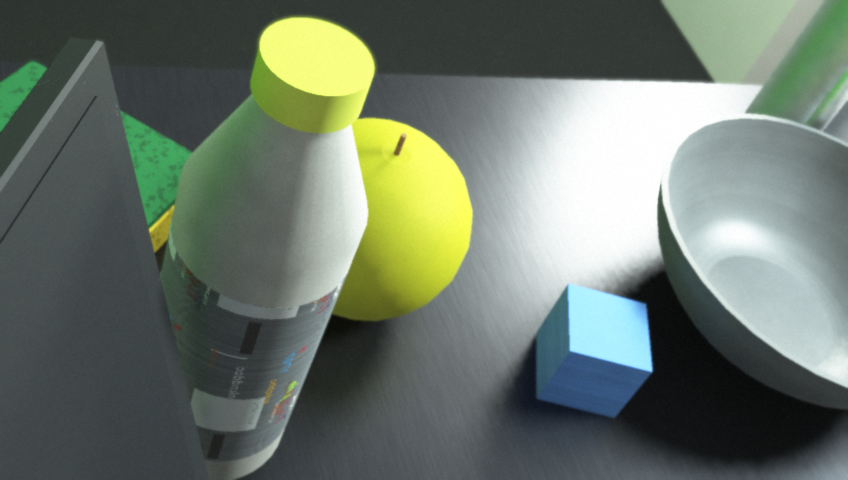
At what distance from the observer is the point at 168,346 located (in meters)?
0.299

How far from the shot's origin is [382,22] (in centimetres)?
210.5

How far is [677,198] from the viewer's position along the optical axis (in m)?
0.521

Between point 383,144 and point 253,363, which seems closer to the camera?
point 253,363

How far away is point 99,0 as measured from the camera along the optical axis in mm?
1889

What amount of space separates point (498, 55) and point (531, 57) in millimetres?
77

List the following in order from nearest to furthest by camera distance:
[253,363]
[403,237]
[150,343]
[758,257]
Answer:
[150,343] → [253,363] → [403,237] → [758,257]

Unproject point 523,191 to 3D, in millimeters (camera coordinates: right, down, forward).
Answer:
(50, -24, 531)

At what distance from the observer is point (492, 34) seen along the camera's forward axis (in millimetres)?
2194

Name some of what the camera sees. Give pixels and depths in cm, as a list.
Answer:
- block (592,351): 42.5 cm

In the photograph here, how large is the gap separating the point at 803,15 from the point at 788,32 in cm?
4.6

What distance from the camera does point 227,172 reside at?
28.3 cm

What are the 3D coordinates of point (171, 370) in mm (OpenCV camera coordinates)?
(-73, 38, 305)

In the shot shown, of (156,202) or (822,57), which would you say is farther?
(822,57)

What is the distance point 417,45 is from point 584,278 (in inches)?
64.55

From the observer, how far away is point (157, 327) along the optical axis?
0.947ft

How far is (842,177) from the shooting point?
0.550 m

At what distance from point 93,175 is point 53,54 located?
1652mm
